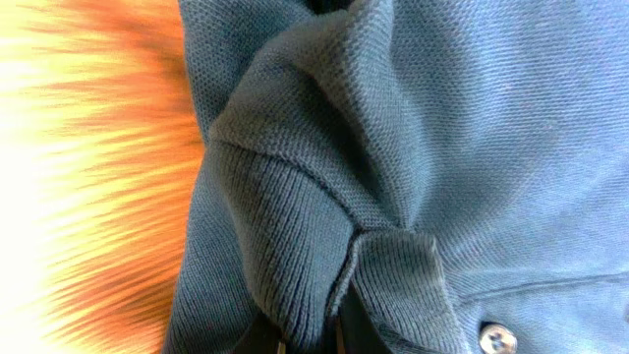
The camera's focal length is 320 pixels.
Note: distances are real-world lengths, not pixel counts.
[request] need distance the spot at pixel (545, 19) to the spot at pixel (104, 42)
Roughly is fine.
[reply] approximately 127 mm
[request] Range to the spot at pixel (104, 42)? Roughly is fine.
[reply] approximately 85 mm
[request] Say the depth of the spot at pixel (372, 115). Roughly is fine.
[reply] approximately 85 mm
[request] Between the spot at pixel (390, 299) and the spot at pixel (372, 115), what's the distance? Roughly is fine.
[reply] approximately 58 mm
